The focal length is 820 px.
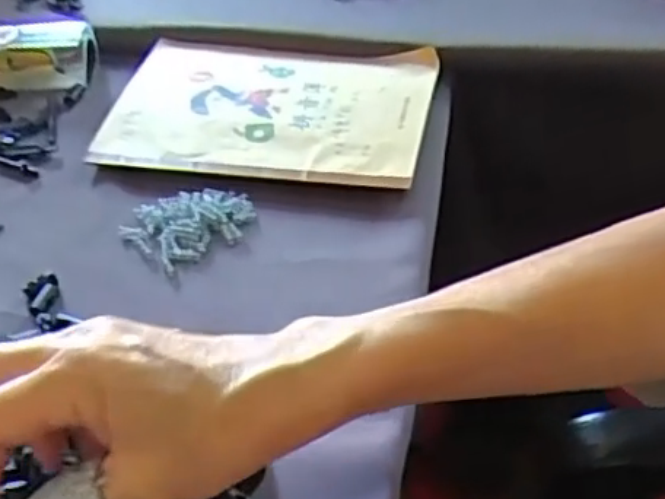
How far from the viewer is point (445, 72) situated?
1.892 ft

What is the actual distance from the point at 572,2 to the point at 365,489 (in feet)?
1.510

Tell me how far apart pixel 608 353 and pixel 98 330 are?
0.194m

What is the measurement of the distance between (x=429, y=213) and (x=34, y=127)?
0.936ft

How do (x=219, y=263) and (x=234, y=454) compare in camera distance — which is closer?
(x=234, y=454)

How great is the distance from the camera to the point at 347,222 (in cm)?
48.6

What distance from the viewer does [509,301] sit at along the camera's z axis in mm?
306

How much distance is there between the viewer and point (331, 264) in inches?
18.23

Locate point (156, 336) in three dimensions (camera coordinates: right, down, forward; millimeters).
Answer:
(-62, 31, 291)

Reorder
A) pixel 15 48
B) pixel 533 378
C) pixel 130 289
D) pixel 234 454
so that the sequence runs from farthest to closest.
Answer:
pixel 15 48, pixel 130 289, pixel 533 378, pixel 234 454

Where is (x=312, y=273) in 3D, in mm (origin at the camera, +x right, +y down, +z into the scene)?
(-11, 14, 460)

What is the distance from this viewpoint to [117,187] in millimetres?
515

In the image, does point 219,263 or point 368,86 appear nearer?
point 219,263

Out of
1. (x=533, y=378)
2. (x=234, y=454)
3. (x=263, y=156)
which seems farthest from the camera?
(x=263, y=156)

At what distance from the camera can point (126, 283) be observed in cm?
45.7

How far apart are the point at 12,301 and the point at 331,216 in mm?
186

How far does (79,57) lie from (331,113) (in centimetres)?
20.5

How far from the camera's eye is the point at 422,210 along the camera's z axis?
0.477 meters

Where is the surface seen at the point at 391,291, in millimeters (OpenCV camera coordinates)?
(33, 23, 454)

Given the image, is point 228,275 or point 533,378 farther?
point 228,275

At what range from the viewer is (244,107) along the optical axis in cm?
55.5

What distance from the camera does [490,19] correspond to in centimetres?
68.8

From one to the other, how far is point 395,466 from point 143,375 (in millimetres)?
141
